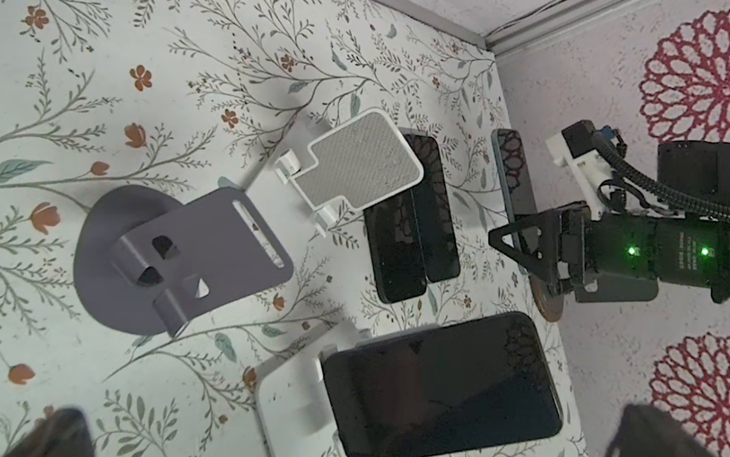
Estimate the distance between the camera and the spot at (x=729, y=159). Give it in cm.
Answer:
The depth is 49.6cm.
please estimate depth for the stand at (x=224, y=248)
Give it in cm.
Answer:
Approximately 29.0cm.
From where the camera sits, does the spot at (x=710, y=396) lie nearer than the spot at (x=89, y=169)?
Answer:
no
